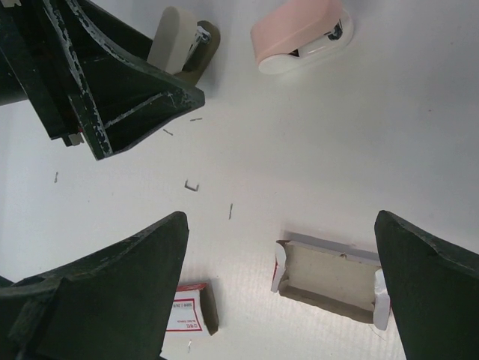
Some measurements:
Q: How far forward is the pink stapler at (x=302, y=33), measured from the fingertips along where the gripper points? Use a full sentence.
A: The approach-axis offset between the TCP and the pink stapler at (x=302, y=33) is 104 millimeters.
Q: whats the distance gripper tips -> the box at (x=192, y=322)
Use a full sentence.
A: The gap between the jaw tips and the box at (x=192, y=322) is about 152 millimeters.
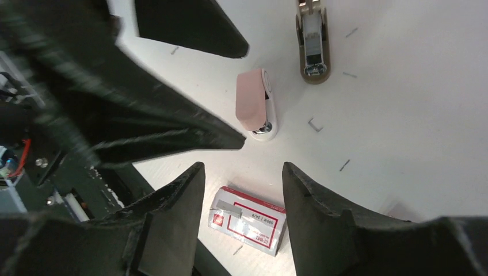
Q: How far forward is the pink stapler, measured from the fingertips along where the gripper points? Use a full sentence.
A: The approach-axis offset between the TCP and the pink stapler is 64 millimeters.
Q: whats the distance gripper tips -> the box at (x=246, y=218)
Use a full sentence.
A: The gap between the jaw tips and the box is about 83 millimeters.
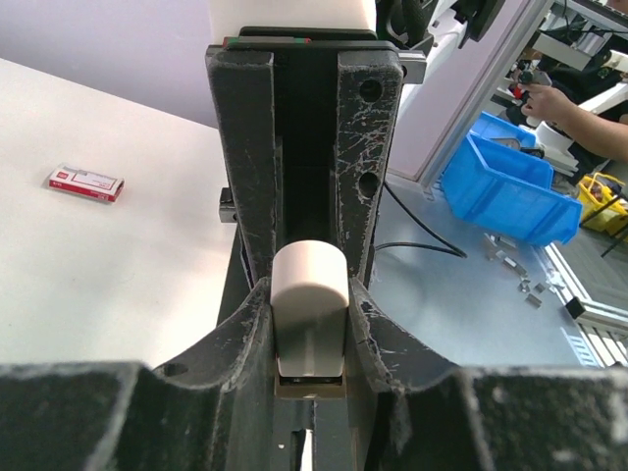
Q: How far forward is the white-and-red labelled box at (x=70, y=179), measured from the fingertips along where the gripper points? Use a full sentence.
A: The approach-axis offset between the TCP and the white-and-red labelled box is 273 millimeters.
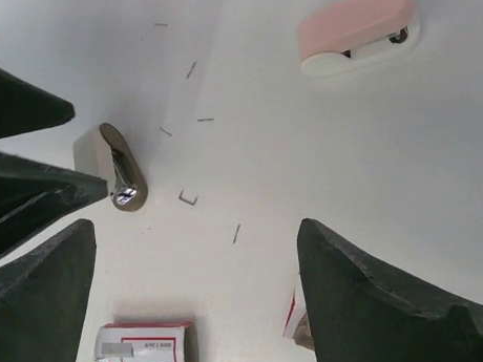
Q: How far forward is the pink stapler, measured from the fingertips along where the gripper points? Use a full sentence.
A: The approach-axis offset between the TCP and the pink stapler is 124 millimeters.
